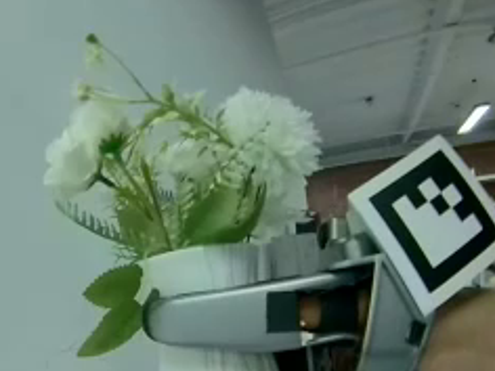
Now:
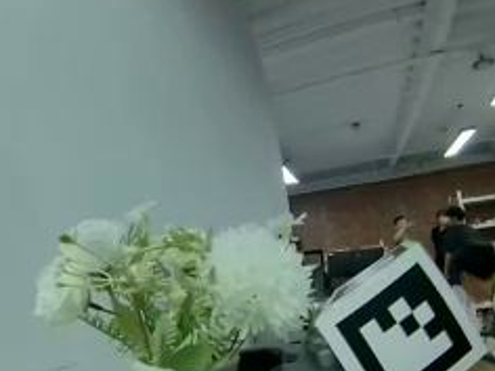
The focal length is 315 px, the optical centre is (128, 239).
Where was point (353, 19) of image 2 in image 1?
out of view
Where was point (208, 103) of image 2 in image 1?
[222, 72]
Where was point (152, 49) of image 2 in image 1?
[164, 14]
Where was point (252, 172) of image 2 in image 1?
hidden
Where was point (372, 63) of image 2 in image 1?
[385, 36]
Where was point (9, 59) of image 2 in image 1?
[17, 20]
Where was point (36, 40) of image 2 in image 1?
[45, 1]
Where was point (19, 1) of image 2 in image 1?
out of view
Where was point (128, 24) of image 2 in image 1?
out of view
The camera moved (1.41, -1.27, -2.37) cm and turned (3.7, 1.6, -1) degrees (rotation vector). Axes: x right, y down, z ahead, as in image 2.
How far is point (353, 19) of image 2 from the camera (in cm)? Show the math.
Same point in image 1: out of view, so can't triangulate
Depth ≈ 166.3 cm
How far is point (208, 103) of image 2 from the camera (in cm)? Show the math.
Same point in image 1: (222, 72)
Lens distortion: too large to triangulate
Depth ≈ 84.8 cm
